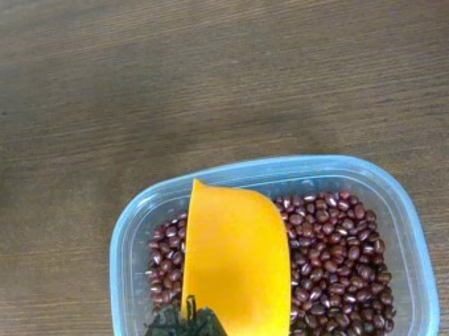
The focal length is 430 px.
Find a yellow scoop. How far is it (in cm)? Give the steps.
Position in the image: (235, 270)
Opposite edges: (182, 279), (291, 285)
Size in the image = sqrt((291 - 182)^2 + (285 - 279)^2) = 109 px
Real size: about 3.2 cm
Depth = focal length * real size / size in the image = 430 * 3.2 / 109 = 12.6 cm
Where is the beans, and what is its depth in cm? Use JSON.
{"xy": [341, 280], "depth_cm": 23.8}
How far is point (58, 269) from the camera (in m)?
0.318
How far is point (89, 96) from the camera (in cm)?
35.3
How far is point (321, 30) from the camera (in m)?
0.327
